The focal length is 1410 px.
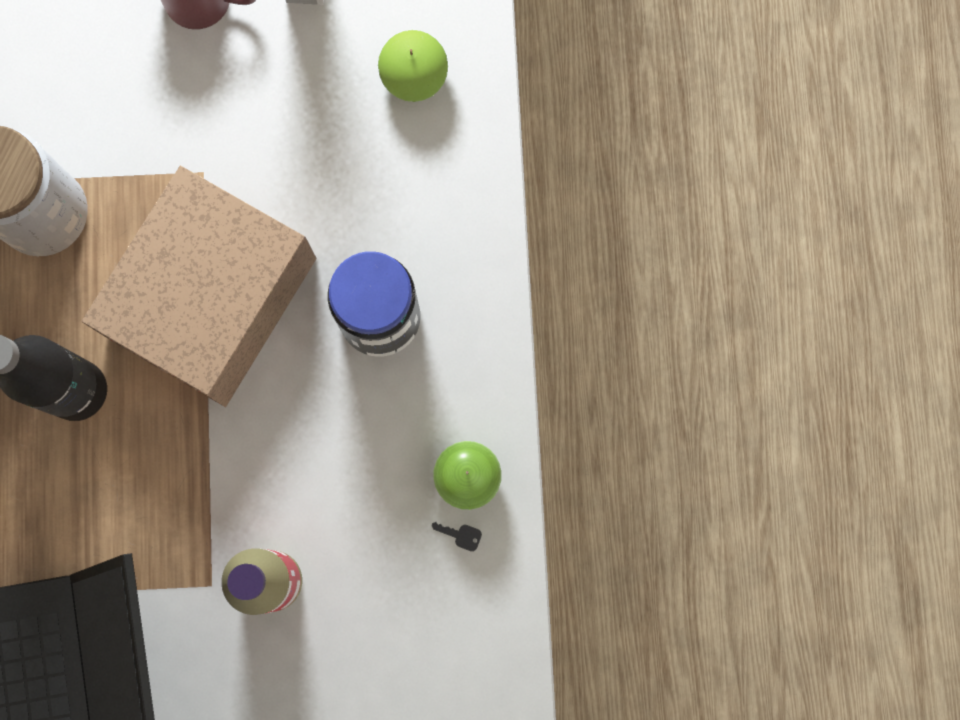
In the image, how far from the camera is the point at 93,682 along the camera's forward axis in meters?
1.259

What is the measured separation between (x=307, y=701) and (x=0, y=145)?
57.2 centimetres

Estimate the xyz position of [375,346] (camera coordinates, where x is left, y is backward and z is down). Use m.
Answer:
(0.096, -1.289, -0.012)

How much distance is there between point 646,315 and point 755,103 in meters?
0.404

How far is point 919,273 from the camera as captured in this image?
2.298m

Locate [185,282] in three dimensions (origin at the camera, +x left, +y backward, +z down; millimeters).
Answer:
(266, -1271, -70)

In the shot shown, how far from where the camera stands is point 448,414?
134.5cm

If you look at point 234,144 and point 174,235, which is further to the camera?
point 234,144

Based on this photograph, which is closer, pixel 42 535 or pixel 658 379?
pixel 42 535

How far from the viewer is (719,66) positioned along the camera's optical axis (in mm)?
2352

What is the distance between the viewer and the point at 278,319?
4.441 ft

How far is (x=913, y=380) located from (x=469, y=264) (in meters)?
1.156

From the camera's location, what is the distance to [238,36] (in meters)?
1.402

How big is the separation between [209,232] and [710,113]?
1.268 m

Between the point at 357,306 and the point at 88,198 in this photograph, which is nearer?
the point at 357,306

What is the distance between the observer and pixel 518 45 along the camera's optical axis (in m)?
2.357

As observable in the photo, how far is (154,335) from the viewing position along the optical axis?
126.4 centimetres
